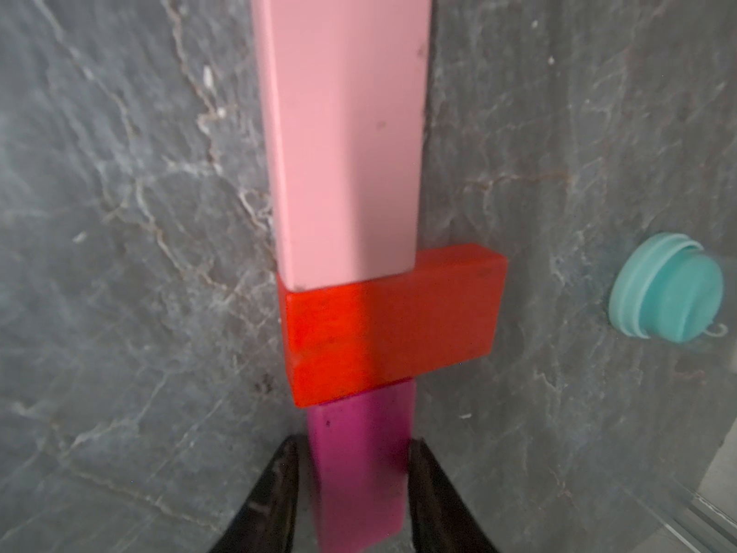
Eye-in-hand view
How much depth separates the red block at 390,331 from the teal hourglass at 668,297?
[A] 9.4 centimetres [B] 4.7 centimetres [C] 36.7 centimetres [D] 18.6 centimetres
[B]
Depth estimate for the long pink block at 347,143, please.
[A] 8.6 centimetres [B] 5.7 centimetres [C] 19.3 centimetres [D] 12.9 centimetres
[B]
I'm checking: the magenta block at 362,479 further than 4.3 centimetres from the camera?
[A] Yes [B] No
[A]
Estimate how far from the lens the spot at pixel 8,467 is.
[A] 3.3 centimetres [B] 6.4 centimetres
[B]
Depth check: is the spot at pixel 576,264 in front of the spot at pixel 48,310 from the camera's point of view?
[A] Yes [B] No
[B]
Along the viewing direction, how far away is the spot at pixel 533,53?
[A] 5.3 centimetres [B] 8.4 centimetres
[B]
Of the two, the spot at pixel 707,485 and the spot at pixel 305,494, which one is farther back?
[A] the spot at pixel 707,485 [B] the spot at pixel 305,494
[A]
